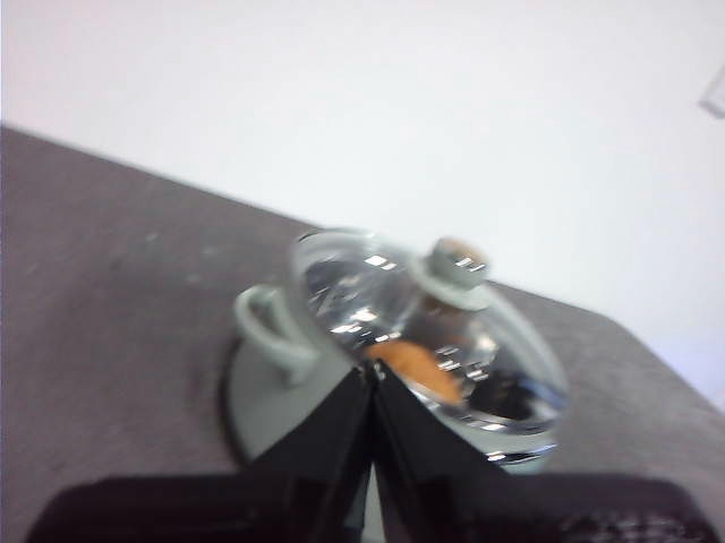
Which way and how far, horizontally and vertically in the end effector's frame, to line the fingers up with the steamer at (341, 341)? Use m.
left: 0.018 and down: 0.076
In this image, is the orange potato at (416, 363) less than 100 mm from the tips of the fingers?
no
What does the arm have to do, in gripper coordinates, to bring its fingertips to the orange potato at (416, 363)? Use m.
right: 0.035, down: 0.130 and forward: 0.226
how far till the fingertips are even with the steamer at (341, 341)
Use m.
0.161
